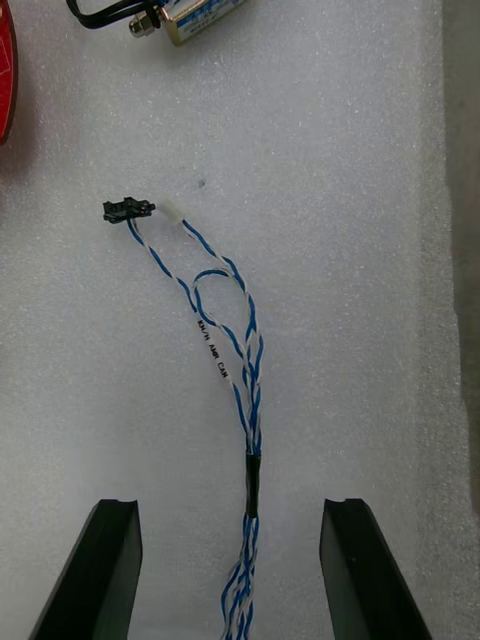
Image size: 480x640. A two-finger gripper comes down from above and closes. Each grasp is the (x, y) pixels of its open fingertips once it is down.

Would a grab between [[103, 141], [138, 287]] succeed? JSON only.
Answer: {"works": true}

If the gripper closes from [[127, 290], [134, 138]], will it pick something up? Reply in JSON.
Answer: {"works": true}

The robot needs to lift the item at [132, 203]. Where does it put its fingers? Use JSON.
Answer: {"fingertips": [[129, 168], [138, 258]]}

